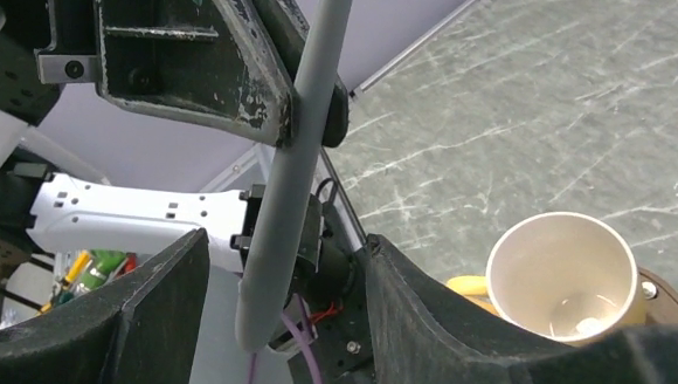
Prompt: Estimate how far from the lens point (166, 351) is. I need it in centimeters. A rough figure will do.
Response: 10

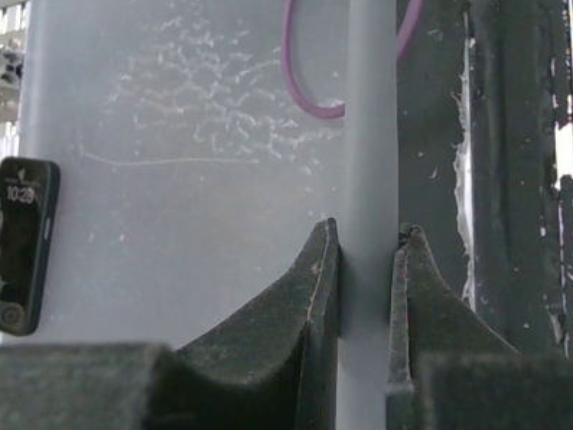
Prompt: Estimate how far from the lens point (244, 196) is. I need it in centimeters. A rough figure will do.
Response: 46

